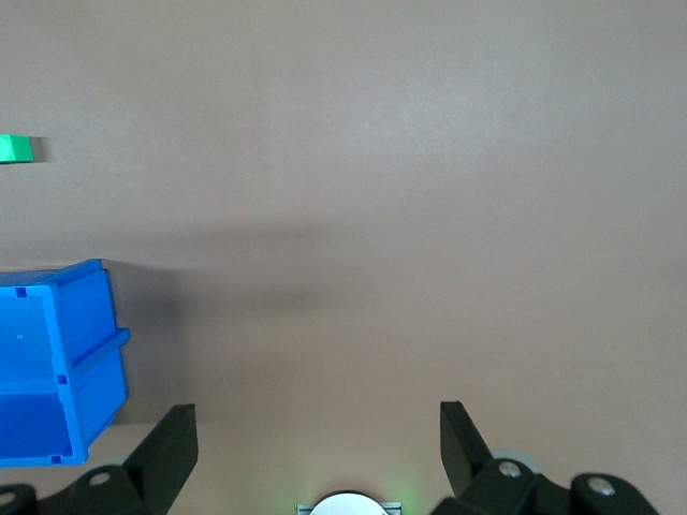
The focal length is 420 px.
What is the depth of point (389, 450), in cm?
70.0
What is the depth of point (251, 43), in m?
0.56
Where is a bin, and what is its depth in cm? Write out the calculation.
Location: (97, 321)
Edge pixels: (64, 268), (64, 465)
Size in the image = 465 − 268 = 197 px
Physical size ≈ 26.2 cm
Depth = focal length × physical size ÷ size in the image = 420 × 26.2 ÷ 197 = 55.9 cm
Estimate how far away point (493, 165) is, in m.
0.59
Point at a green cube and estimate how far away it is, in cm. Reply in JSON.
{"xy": [15, 148], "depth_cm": 56.8}
